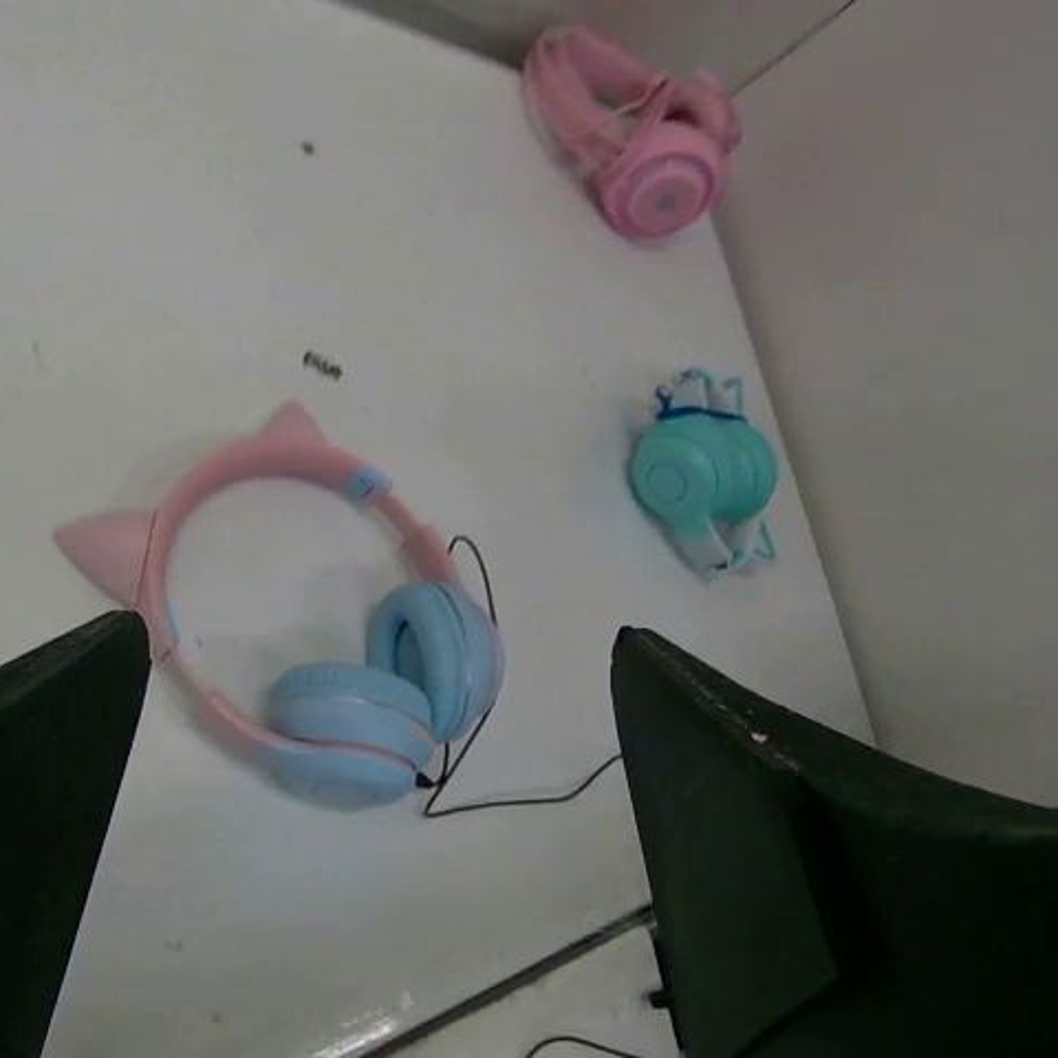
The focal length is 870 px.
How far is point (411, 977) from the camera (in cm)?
46.2
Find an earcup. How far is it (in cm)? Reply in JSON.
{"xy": [433, 638], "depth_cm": 45.1}
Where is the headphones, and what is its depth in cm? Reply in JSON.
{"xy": [657, 175], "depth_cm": 73.9}
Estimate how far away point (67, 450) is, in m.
0.431
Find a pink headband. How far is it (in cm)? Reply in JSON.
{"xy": [124, 549], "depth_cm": 43.5}
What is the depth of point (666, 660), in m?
0.119
